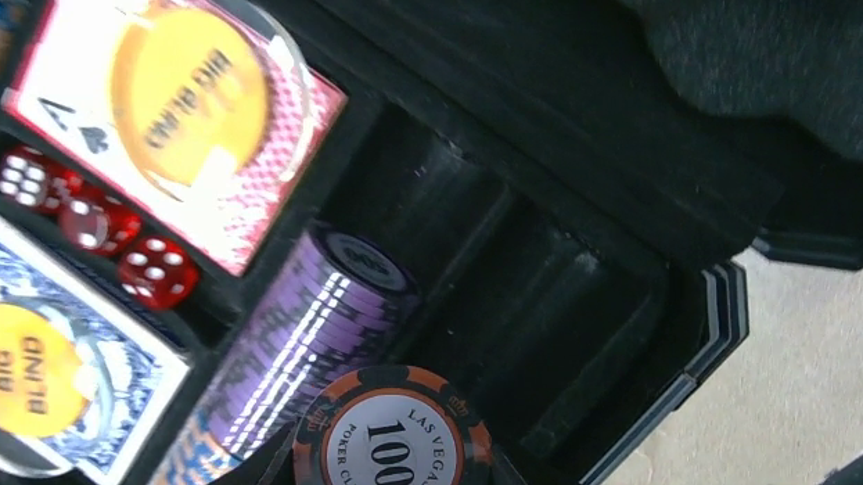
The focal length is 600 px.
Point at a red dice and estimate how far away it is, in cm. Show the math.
Location: (157, 269)
Edge pixels: (131, 246), (183, 298)
Apparent size = sqrt((183 - 131)^2 + (298 - 246)^2) = 74 px
Physical size ≈ 2.3 cm
Distance from the camera = focal length * physical size / apparent size = 600 * 2.3 / 74 = 18.6 cm
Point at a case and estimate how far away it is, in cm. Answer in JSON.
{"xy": [565, 200], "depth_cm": 14.8}
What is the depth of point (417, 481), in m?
0.12
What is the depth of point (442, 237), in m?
0.19
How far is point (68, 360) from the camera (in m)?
0.20
